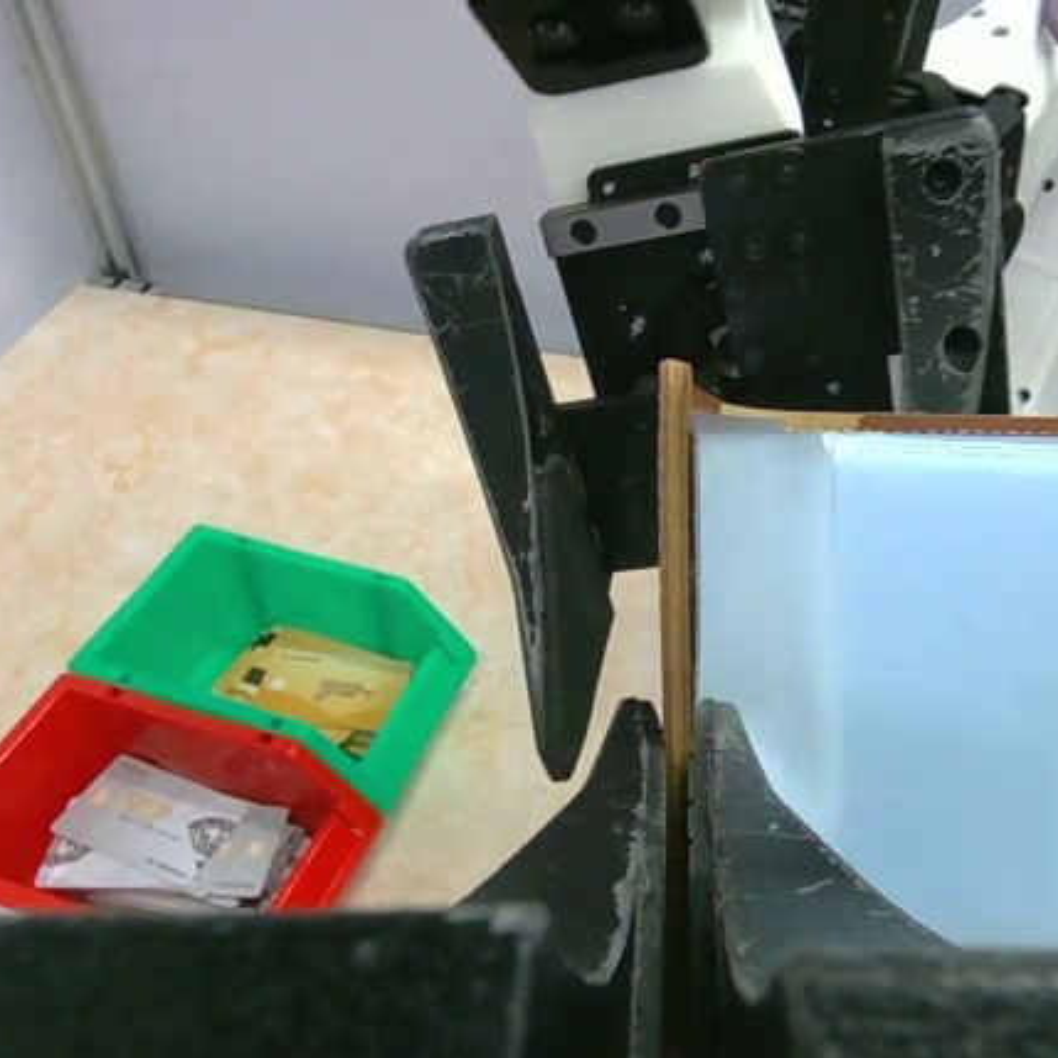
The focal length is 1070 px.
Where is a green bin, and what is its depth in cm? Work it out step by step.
Position in the image: (233, 585)
Opposite edges: (145, 582), (439, 717)
Size in the image = √((439 - 145)² + (717 - 582)²) = 324 px
Real size ≈ 18.4 cm
Depth = focal length × real size / size in the image = 1070 × 18.4 / 324 = 60.8 cm
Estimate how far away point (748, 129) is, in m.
0.231
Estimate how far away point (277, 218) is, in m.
0.946
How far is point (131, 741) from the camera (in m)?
0.568
